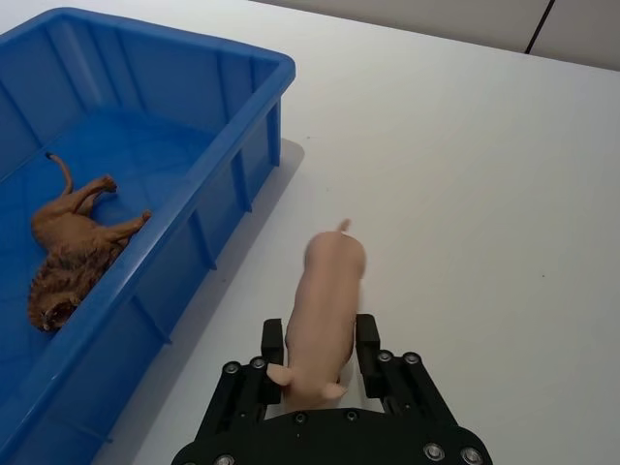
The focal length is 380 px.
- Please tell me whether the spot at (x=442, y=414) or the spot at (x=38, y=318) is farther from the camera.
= spot at (x=38, y=318)
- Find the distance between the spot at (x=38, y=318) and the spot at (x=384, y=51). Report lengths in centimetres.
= 36.7
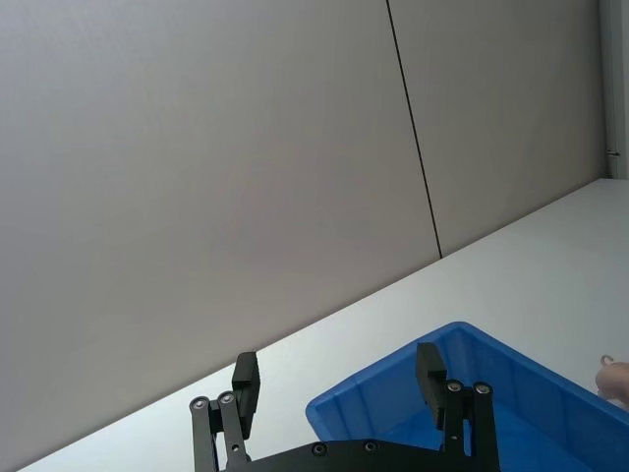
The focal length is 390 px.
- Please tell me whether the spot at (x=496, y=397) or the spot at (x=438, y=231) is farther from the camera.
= spot at (x=438, y=231)
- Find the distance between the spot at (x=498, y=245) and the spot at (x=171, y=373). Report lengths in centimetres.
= 54.6
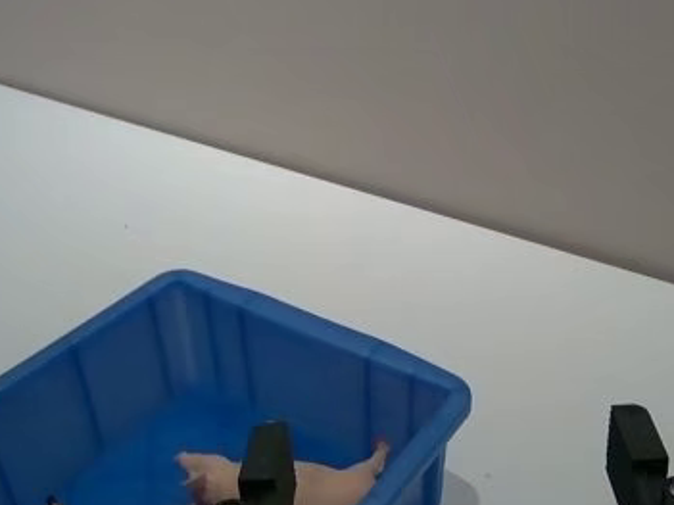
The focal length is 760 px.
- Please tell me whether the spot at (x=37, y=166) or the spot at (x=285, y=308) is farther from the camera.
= spot at (x=37, y=166)
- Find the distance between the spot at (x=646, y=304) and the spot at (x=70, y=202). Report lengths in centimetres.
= 44.1
